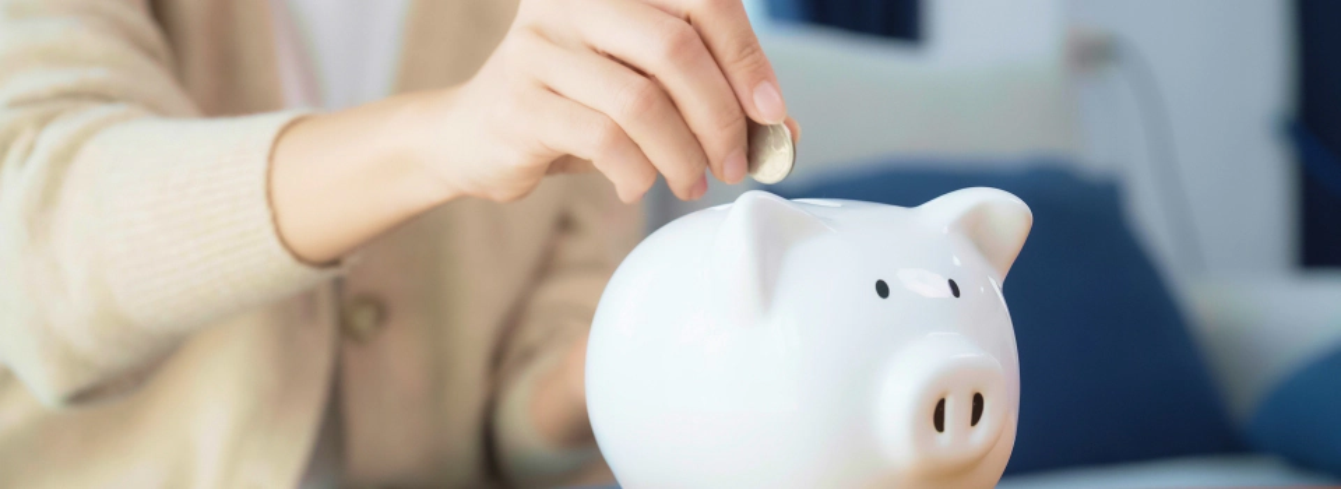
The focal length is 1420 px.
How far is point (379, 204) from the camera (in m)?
0.621
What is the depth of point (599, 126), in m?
0.521
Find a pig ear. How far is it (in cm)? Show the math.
Position in the image: (755, 252)
Endpoints: (722, 312), (784, 199)
Span in pixels = √((784 − 722)² + (312 − 199)²) = 129 px
Real span ≈ 4.4 cm
Distance from the camera = focal length × real span ÷ span in pixels = 1420 × 4.4 ÷ 129 = 48.4 cm
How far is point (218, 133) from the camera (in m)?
0.638
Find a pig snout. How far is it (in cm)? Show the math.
Position in the image: (940, 405)
Endpoints: (903, 468), (975, 345)
Span in pixels = √((975 − 903)² + (468 − 345)²) = 143 px
Real span ≈ 4.8 cm
Distance from the camera = focal length × real span ÷ span in pixels = 1420 × 4.8 ÷ 143 = 47.7 cm
